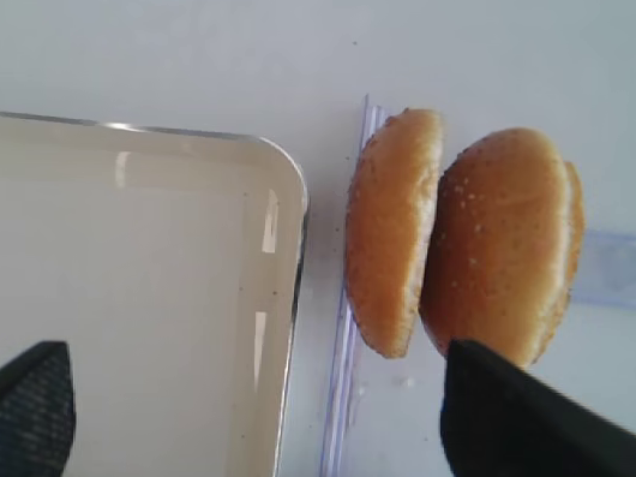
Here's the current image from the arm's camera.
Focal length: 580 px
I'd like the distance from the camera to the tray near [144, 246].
29.0 cm
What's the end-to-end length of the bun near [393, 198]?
8.4 cm
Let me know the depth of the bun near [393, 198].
18.4 cm
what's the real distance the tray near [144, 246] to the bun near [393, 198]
14.5 cm
